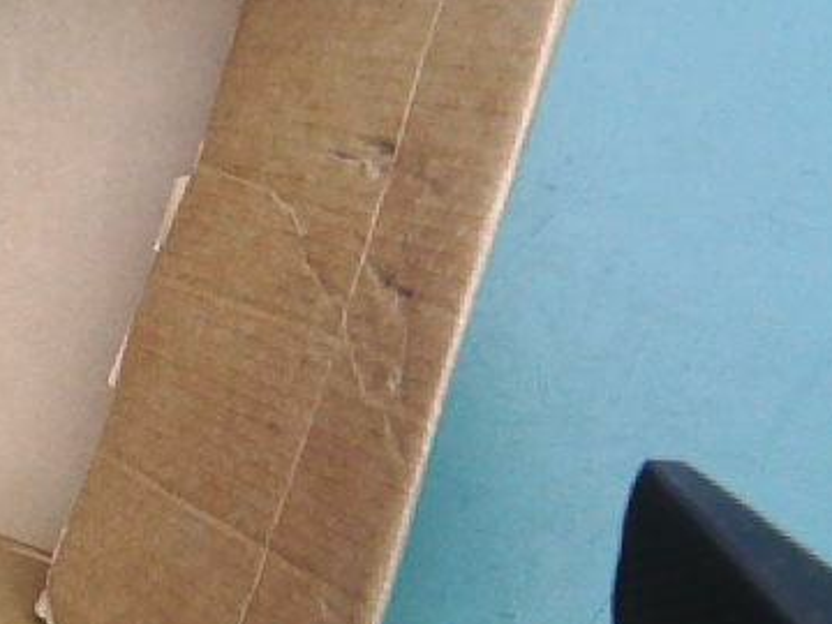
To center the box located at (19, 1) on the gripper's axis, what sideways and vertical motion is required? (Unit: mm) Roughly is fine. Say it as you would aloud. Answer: Left by seventy-six millimetres and up by nineteen millimetres
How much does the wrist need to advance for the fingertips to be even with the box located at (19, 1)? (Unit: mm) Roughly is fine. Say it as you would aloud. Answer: Two hundred thirty-seven millimetres
